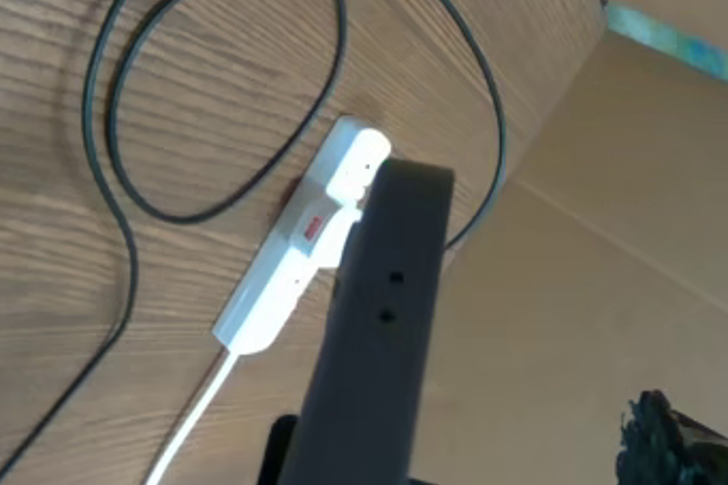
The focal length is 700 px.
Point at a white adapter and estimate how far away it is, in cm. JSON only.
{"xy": [304, 244], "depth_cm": 50.4}
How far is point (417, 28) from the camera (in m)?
0.536
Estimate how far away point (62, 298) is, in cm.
41.6
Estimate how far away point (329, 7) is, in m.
0.449
